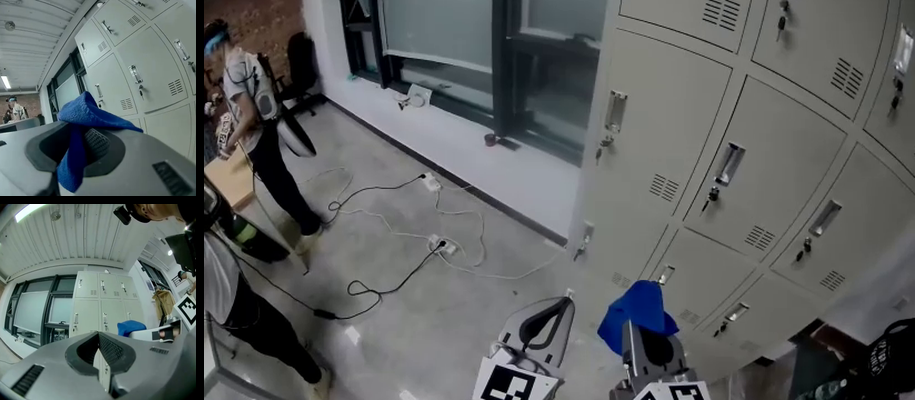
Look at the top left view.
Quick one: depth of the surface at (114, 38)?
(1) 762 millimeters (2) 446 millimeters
2

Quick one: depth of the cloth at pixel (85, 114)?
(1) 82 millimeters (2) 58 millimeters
1

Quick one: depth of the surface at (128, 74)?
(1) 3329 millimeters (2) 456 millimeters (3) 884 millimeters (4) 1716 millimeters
2

